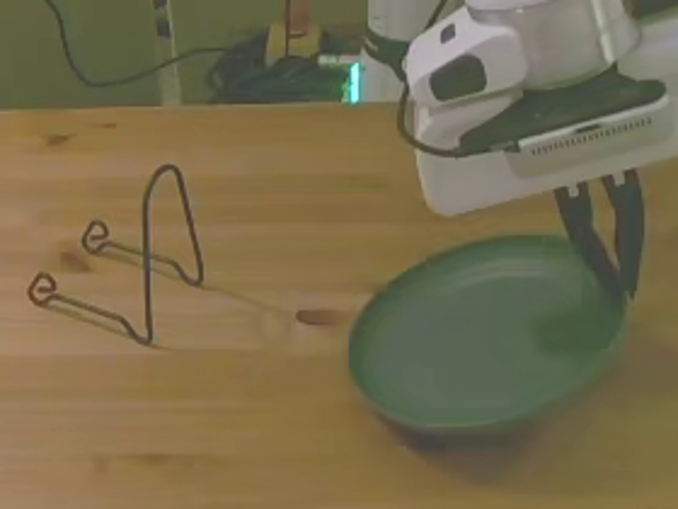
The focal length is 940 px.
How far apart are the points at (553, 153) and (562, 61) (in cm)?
7.3
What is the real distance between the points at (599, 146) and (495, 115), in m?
0.06
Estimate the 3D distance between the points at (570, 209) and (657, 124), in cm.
7.4
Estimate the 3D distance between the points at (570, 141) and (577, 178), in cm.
2.5
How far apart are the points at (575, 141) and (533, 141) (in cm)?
2.3
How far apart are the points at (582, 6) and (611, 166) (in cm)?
11.3
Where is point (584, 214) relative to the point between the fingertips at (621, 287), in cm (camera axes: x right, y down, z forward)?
-3.5, -4.9, -3.5
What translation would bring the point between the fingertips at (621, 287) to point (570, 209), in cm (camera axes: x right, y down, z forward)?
-4.4, -5.2, -3.5
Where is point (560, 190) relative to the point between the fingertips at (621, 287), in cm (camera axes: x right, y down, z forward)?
-5.2, -6.3, -4.1
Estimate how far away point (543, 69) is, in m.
0.50
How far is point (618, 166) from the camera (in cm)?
54.9
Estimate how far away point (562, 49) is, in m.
0.49
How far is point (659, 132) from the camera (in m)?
0.54
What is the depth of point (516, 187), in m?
0.56
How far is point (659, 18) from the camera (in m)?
0.52
